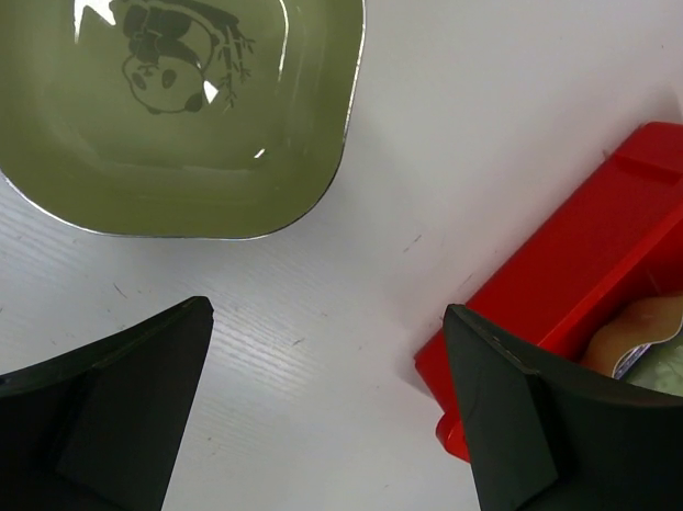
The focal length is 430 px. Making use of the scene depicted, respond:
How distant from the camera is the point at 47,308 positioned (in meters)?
0.224

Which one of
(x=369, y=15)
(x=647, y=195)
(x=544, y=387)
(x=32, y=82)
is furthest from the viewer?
(x=647, y=195)

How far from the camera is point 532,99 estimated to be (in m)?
0.274

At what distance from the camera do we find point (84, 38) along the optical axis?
0.587 feet

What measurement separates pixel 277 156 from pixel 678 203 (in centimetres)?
23.6

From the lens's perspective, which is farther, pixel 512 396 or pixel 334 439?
pixel 334 439

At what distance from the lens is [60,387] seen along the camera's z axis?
0.238ft

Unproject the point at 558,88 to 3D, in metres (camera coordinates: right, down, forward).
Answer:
(0.140, -0.108, 0.277)

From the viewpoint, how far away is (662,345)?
0.352 m

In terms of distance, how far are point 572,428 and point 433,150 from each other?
0.221 meters

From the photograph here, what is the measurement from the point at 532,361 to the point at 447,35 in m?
0.205

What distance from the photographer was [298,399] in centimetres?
31.9

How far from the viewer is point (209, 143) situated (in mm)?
214

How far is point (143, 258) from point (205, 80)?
98 millimetres

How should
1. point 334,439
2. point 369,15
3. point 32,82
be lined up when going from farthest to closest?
1. point 334,439
2. point 369,15
3. point 32,82

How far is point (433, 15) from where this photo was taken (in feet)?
0.750

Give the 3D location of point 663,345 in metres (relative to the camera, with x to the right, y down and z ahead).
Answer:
(0.267, 0.075, 0.351)

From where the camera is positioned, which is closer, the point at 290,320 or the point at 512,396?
the point at 512,396

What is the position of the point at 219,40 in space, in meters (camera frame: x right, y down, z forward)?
(-0.056, -0.098, 0.197)

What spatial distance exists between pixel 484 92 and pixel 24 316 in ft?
0.936

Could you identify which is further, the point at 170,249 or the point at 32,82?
the point at 170,249

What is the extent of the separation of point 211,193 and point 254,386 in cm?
14.5

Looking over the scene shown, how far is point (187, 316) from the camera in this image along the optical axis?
128 millimetres
